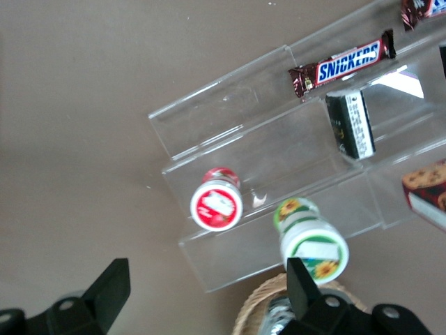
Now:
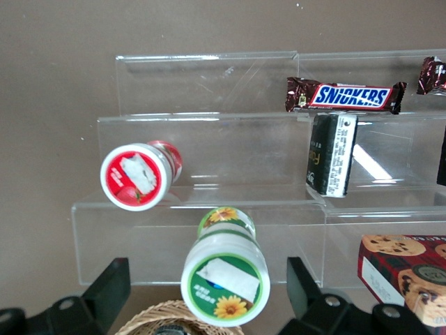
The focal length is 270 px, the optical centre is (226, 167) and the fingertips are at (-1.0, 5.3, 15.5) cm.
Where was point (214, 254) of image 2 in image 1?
[300, 240]
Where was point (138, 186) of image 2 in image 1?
[222, 212]
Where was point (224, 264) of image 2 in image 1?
[309, 244]
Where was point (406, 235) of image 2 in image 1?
[438, 161]
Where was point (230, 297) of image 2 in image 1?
[323, 262]
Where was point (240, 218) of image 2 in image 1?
[303, 203]
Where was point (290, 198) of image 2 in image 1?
[333, 171]
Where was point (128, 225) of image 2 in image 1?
[222, 239]
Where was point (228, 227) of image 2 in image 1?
[298, 217]
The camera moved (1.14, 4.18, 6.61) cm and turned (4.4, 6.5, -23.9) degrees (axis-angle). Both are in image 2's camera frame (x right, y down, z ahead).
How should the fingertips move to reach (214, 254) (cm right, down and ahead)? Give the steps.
In image 1: (300, 240)
Lens distortion: small
Without the rotation = (300, 240) rotated by (-4.4, -6.5, 23.9) degrees = (230, 279)
Parallax in y = 279 - 254 = 25 px
Pixels from centre = 279 - 167 = 112 px
Depth = (focal length · move down - pixels from centre · move ahead) / parallax = (270 · 4.18 - 112 · 6.61) / 25 = (1128.6 - 740.32) / 25 = 388.28 / 25 = 15.5 cm
Right of the camera = (x - centre x) · depth / focal length = (214 - 226) · 15.5 / 270 = -0.7 cm
Down from the camera = (y - centre y) · depth / focal length = (254 - 167) · 15.5 / 270 = 5.0 cm
Offset = (right, down, depth) - fingertips = (-0.7, 5.0, 15.5) - (-1.0, 5.3, 15.5) = (0.3, -0.3, 0.0) cm
Would the fingertips close on that exact spot? yes
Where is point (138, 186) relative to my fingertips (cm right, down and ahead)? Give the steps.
In image 1: (222, 212)
Lens distortion: small
Without the rotation = (222, 212) rotated by (-4.4, -6.5, 23.9) degrees = (169, 222)
Parallax in y = 222 - 186 = 36 px
Pixels from centre = 222 - 167 = 55 px
Depth = (focal length · move down - pixels from centre · move ahead) / parallax = (270 · 4.18 - 55 · 6.61) / 36 = (1128.6 - 363.55) / 36 = 765.05 / 36 = 21.3 cm
Right of the camera = (x - centre x) · depth / focal length = (138 - 226) · 21.3 / 270 = -6.9 cm
Down from the camera = (y - centre y) · depth / focal length = (186 - 167) · 21.3 / 270 = 1.5 cm
Offset = (right, down, depth) - fingertips = (-6.9, 1.5, 21.3) - (-1.0, 5.3, 15.5) = (-5.9, -3.8, 5.8) cm
Would the fingertips close on that exact spot? no
